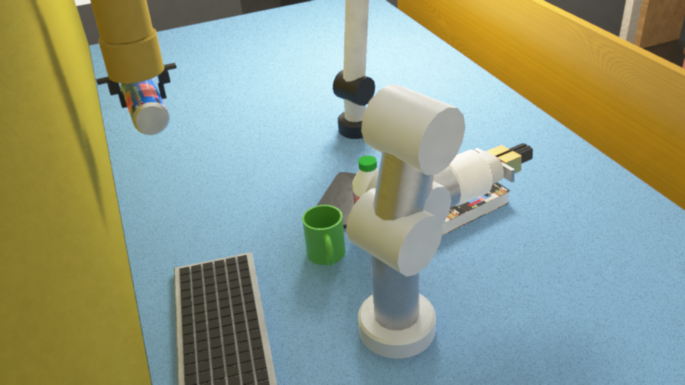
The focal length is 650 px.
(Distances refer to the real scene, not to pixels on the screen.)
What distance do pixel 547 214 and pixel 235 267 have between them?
54.5cm

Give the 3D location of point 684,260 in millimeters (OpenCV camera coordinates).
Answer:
(538, 106, 1023)

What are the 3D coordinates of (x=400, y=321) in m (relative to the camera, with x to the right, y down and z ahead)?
(0.080, 0.177, 0.890)

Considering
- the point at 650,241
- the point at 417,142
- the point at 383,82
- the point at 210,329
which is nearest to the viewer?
the point at 417,142

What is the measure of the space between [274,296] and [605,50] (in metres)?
0.86

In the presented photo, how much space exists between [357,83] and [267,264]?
44.4 centimetres

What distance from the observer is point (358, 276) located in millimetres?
1045

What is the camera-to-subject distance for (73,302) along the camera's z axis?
48.8cm

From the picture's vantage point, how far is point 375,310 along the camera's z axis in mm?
904

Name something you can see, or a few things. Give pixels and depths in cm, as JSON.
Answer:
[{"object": "mug", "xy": [324, 238], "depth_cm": 102.7}, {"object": "can", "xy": [146, 107], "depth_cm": 94.1}]

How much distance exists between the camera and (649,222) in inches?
43.40

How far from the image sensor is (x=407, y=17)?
1.94 metres

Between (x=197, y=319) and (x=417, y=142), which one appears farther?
(x=197, y=319)

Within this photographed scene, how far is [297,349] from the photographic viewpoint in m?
0.93

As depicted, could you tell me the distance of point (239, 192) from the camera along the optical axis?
126.1 cm

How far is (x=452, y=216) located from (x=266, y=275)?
329 millimetres

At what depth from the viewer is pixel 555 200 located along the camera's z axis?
46.07 inches
